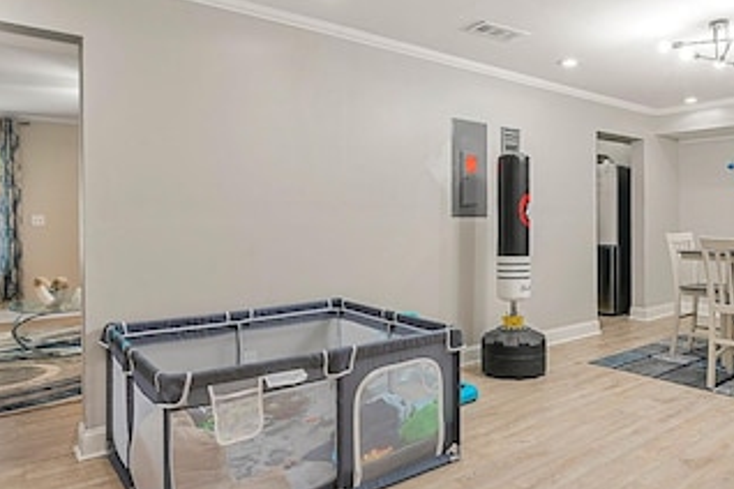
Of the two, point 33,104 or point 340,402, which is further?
point 33,104

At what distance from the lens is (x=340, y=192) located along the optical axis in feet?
13.0

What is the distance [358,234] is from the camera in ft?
13.3

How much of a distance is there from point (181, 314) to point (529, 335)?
236cm

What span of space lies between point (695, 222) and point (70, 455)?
20.6 feet

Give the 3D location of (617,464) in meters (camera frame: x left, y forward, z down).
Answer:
(-1.23, 2.62, 1.07)

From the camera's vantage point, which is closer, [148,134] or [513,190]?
[148,134]

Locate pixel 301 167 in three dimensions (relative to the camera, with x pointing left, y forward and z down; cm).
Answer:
(36, 382, -51)

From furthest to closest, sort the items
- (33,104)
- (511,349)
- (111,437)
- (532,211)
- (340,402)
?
(33,104) > (532,211) > (511,349) > (111,437) > (340,402)

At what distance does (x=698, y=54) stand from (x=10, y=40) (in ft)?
14.1

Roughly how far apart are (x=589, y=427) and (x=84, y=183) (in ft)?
9.70

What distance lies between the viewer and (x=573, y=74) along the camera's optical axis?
472 centimetres

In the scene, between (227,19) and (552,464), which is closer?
(552,464)

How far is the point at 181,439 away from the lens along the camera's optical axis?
227 cm

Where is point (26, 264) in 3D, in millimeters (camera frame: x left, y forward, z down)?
(3832, 7866, 189)

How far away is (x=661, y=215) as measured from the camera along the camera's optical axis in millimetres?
6171

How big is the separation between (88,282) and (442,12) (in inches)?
96.5

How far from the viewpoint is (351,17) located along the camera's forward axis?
3.69 metres

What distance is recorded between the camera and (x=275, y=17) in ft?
12.1

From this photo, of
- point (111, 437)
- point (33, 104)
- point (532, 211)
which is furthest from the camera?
point (33, 104)

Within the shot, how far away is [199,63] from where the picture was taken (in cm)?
348

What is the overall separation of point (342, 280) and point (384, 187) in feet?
2.36

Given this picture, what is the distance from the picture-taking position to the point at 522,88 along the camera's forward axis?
16.0 feet
